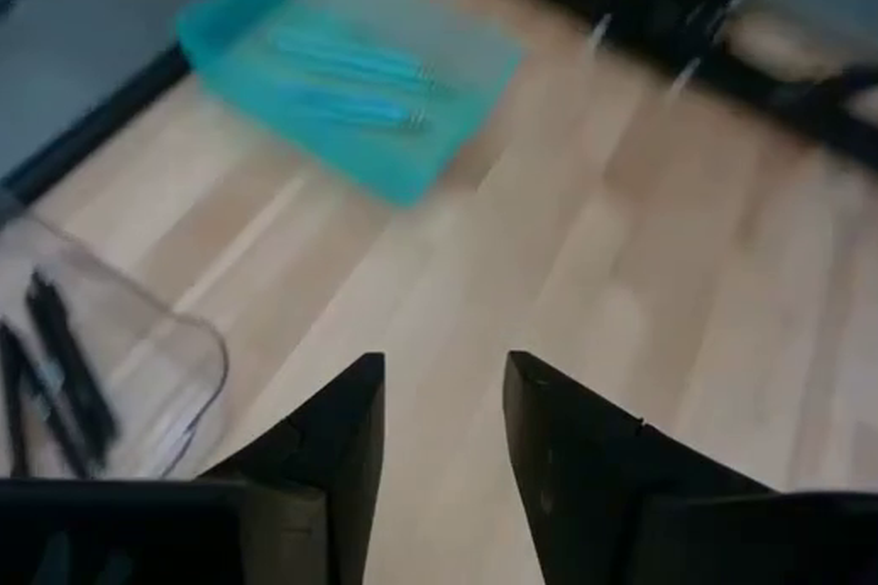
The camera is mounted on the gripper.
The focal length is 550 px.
**How far off is the black pen near <10, 347> from the hand's fingertips? Roughly is fine.**
Something like 390 millimetres.

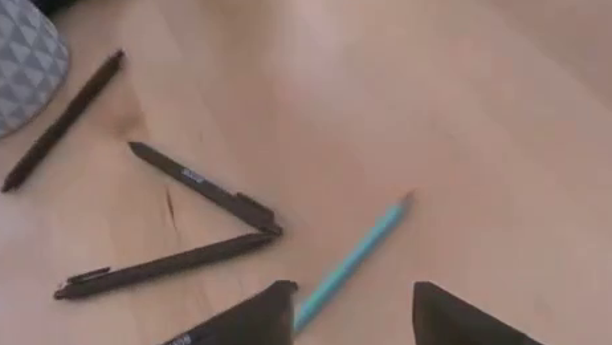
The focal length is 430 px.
**How far off is the blue pencil from the hand's fingertips? Roughly is fine.**
Something like 110 millimetres.

